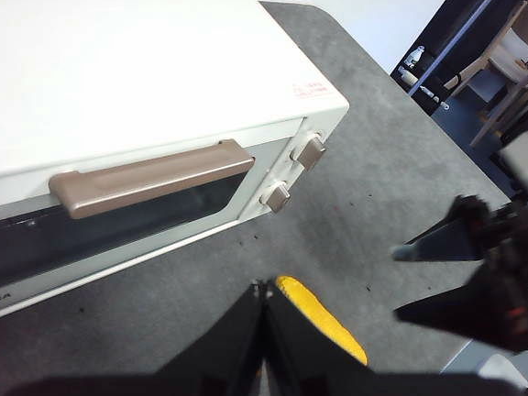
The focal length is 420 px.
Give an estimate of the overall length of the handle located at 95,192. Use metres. Somewhere around 0.133 metres.
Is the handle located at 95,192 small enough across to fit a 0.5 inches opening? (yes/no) No
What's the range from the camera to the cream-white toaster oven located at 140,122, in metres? About 0.264 metres.
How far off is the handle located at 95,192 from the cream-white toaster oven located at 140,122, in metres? Approximately 0.057 metres.
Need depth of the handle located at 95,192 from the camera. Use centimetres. It's about 23.5 centimetres away.
